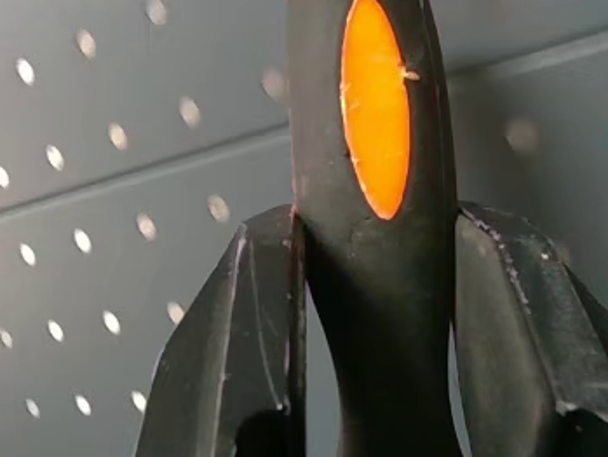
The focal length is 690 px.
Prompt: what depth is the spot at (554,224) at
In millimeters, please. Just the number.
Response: 129

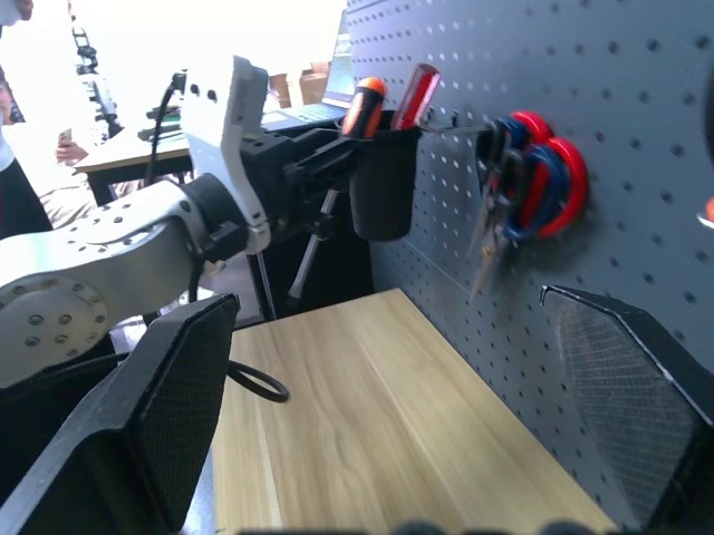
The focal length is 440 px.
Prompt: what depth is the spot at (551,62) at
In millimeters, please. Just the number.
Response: 273

